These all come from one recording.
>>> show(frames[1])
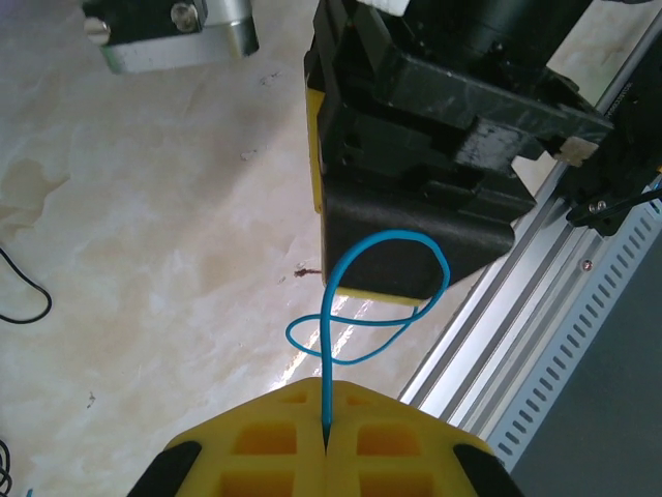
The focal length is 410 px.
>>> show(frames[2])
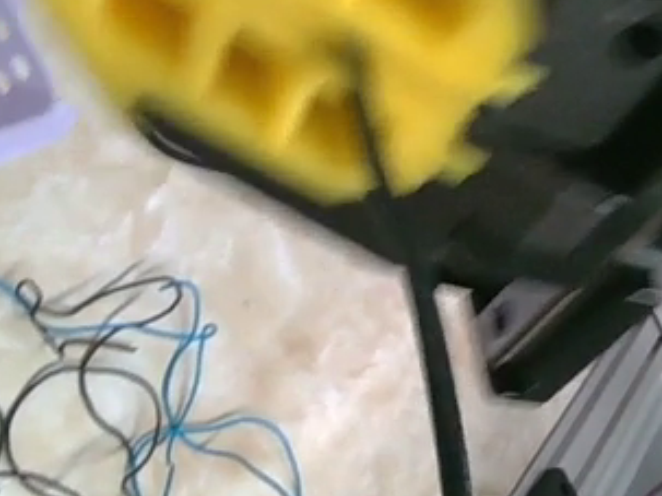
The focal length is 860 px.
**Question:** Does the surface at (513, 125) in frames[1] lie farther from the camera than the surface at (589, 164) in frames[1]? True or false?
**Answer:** False

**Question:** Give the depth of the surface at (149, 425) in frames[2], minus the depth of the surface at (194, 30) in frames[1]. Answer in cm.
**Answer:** 31

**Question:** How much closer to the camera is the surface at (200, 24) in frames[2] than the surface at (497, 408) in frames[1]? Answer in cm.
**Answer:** 24

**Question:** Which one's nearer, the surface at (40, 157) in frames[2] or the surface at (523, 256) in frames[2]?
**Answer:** surface at (523, 256) in frames[2]

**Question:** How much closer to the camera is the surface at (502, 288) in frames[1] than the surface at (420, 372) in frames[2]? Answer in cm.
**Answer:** 19

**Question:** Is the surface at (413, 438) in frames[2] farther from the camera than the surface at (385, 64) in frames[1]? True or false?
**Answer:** True

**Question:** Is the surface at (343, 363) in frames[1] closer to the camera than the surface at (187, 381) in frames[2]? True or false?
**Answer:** True

